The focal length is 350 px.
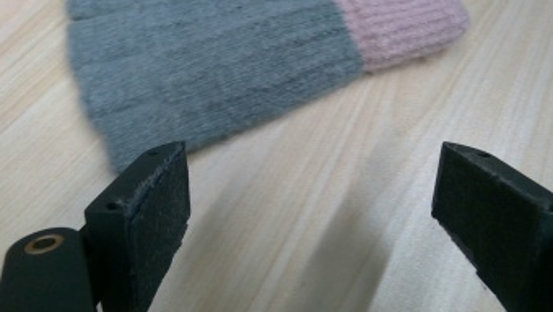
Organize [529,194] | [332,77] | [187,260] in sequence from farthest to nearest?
[332,77] > [187,260] > [529,194]

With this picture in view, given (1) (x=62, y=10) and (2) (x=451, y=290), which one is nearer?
(2) (x=451, y=290)

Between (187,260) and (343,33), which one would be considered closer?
(187,260)

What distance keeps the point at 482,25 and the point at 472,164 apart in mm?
117

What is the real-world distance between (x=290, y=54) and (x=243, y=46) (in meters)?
0.02

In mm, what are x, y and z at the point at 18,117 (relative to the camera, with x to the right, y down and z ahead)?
(-93, -14, 127)

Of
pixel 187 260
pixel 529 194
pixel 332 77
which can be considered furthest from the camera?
pixel 332 77

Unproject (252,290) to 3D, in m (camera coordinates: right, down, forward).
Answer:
(-0.007, 0.042, 0.113)

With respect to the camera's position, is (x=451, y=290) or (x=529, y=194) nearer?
(x=529, y=194)

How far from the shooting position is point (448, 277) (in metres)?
0.12

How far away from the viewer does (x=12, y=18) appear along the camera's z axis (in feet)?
0.47

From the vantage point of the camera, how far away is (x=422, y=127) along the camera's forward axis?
0.14 m

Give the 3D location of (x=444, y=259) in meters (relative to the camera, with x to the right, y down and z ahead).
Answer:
(0.058, 0.035, 0.121)

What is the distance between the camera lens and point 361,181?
0.13m

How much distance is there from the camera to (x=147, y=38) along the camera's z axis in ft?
0.47

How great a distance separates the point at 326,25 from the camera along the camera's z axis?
0.14m

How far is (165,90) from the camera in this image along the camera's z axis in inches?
5.36

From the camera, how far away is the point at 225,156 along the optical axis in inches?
5.06

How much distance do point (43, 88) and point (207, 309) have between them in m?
0.10

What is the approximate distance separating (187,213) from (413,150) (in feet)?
0.29

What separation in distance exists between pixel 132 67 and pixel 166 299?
0.287 ft

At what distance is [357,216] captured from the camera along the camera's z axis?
0.408ft

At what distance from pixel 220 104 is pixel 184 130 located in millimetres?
17
